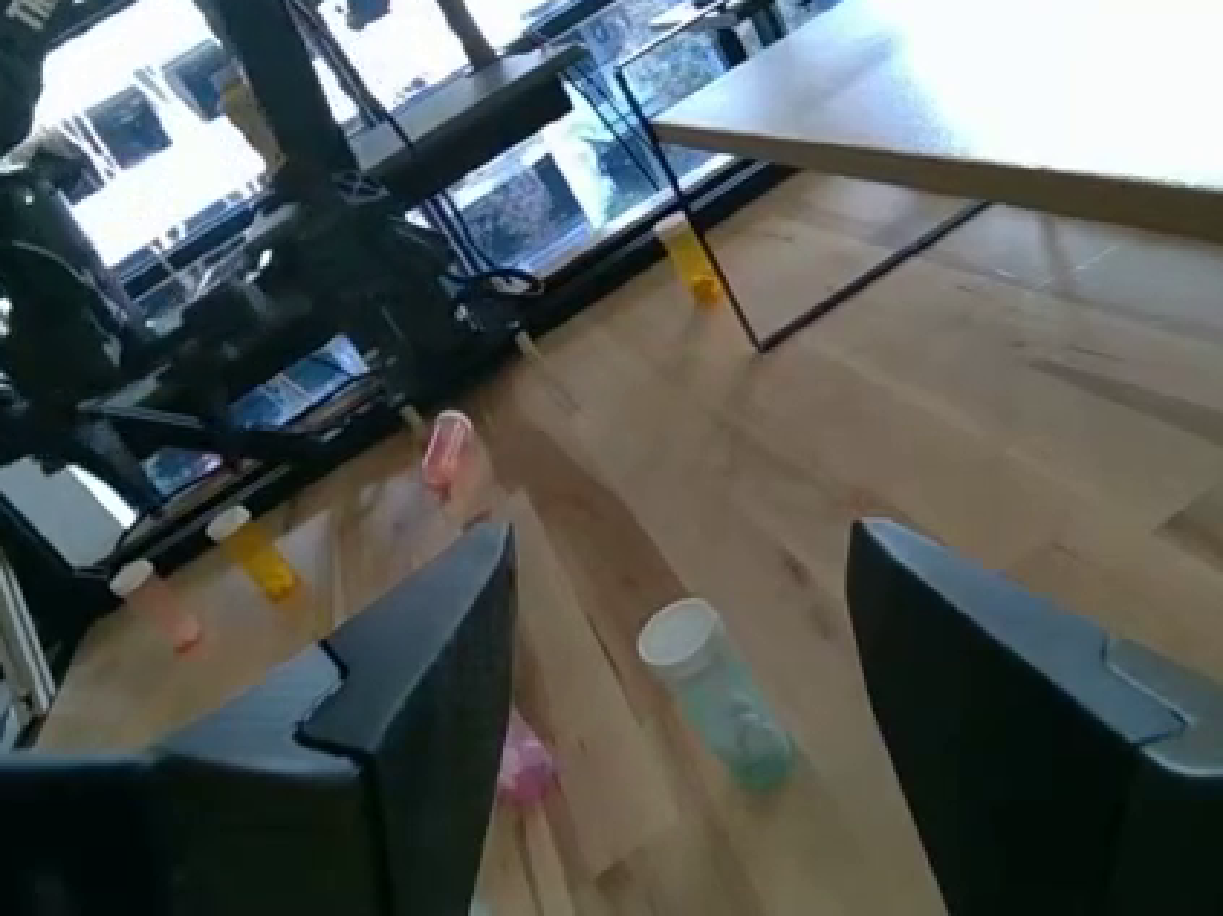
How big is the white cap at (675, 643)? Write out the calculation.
Real span ~ 2.6 cm
Opposite edges: (651, 668), (713, 607)
Apparent span = sqrt((713 - 651)**2 + (668 - 607)**2) = 87 px
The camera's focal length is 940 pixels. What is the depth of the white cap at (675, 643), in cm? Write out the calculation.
Depth = focal length * real span / apparent span = 940 * 2.6 / 87 = 28.1 cm
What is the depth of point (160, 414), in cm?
69.8
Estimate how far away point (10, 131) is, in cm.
51.0
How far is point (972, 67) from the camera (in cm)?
30.3
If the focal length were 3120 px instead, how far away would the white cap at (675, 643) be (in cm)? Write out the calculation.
Depth = focal length * real span / apparent span = 3120 * 2.6 / 87 = 93.2 cm
